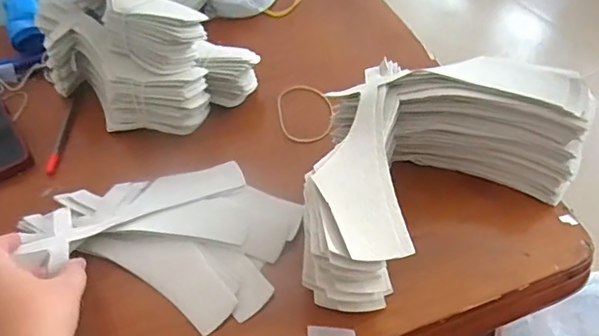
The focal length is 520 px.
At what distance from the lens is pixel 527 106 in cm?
47.6

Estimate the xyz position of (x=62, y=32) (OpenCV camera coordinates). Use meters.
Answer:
(-0.269, -0.154, 0.591)

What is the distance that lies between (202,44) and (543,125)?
37.3cm

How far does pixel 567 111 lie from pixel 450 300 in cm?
19.8

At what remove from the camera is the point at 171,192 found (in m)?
0.523

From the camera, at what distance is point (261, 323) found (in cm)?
44.3

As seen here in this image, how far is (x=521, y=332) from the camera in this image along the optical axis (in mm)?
746

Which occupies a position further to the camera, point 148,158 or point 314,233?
point 148,158

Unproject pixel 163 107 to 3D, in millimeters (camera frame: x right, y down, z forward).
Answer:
(-142, -63, 546)

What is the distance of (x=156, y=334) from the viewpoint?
43.8 centimetres

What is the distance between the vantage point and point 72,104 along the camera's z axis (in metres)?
0.633

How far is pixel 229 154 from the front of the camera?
0.579 meters

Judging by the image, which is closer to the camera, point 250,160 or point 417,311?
point 417,311

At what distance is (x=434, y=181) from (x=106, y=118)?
0.377m

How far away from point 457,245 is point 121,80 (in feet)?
1.234

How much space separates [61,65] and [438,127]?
1.399ft

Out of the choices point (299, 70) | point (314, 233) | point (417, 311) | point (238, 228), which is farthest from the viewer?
point (299, 70)

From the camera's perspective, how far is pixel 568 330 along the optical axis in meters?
0.687

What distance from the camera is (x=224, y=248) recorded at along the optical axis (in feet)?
1.591

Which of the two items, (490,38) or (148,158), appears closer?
(148,158)

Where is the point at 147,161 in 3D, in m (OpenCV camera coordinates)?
(-0.168, -0.007, 0.576)

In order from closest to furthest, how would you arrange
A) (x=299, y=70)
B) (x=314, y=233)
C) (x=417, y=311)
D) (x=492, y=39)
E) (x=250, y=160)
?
1. (x=314, y=233)
2. (x=417, y=311)
3. (x=250, y=160)
4. (x=299, y=70)
5. (x=492, y=39)

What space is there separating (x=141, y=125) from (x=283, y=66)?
198 mm
